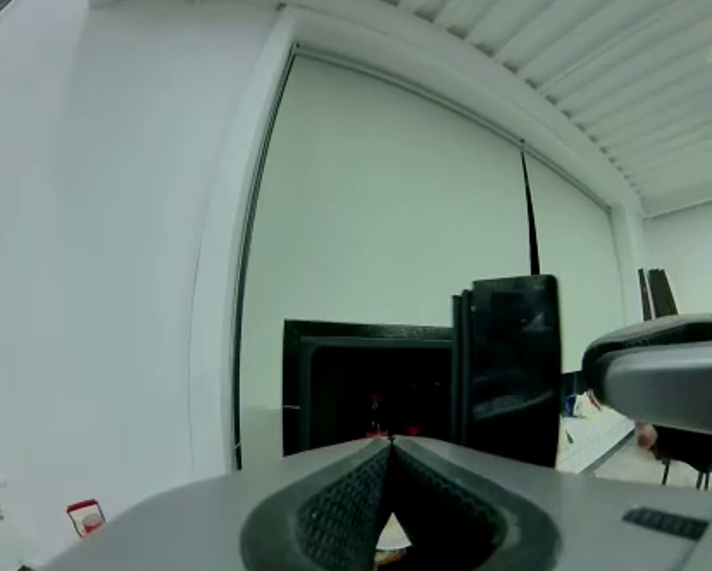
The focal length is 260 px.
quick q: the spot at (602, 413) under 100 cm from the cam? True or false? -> False.
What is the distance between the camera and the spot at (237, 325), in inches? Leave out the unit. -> 34.0
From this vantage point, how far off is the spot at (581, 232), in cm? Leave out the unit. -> 184.9
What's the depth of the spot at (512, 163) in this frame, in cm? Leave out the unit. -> 167.6
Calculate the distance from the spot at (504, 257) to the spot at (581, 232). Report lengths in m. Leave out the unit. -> 1.254
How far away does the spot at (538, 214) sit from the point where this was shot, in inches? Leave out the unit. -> 64.6
